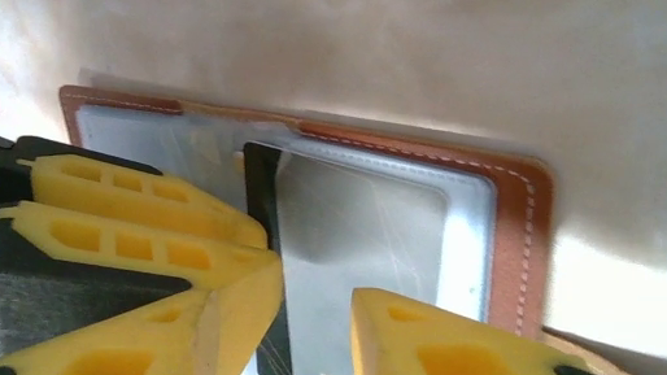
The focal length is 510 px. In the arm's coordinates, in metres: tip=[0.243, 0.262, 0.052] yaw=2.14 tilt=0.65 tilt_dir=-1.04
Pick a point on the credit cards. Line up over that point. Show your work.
Credit cards: at (367, 218)
Where the gripper would land: (373, 222)
Gap right in the image ≈ -0.001 m
Gap up in the image ≈ 0.001 m
Image right, in the arm's axes = (cos(yaw), sin(yaw)) = (cos(2.14), sin(2.14)) = (-0.539, 0.842)
Image up, in the arm's axes = (-sin(yaw), cos(yaw)) = (-0.842, -0.539)
Move = gap right · image right + gap up · image up = -0.001 · (-0.539, 0.842) + 0.001 · (-0.842, -0.539) = (0.000, -0.001) m
Goal = tip + move = (0.243, 0.262) + (0.000, -0.001) = (0.243, 0.261) m
Length of the move = √(0.000² + (-0.001)²) = 0.001 m
Already lined up (within 0.02 m)? 0.001 < 0.02, so yes
